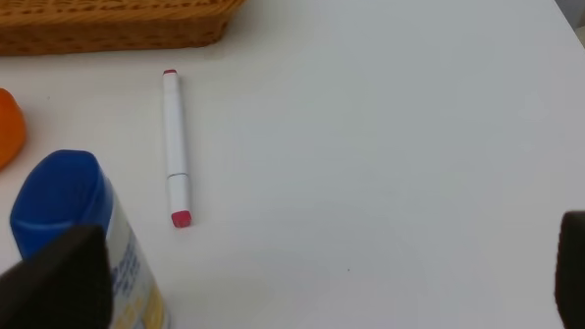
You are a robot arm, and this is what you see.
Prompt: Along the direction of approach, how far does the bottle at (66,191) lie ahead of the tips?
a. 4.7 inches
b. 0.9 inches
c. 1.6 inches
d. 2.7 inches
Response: a. 4.7 inches

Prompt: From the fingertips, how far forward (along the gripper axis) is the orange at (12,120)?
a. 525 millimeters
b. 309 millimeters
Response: b. 309 millimeters

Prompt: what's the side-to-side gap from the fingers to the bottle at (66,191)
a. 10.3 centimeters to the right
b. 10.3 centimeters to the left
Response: b. 10.3 centimeters to the left

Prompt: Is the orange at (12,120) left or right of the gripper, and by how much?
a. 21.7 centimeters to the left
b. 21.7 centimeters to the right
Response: a. 21.7 centimeters to the left

